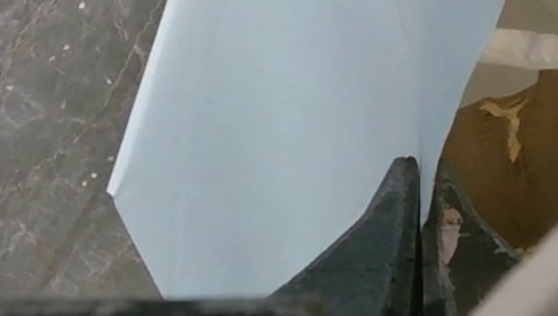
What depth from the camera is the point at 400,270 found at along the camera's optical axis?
0.289 ft

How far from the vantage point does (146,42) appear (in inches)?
17.02

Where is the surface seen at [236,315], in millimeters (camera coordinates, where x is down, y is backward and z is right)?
(8, -36, -2)

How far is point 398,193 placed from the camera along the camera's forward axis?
11.7cm

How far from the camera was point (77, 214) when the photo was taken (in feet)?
1.459

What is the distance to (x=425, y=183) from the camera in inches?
4.90

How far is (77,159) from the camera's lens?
1.453 ft

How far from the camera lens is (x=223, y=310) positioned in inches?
1.41

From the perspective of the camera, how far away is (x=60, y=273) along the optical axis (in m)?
0.448

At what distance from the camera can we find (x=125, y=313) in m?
0.037
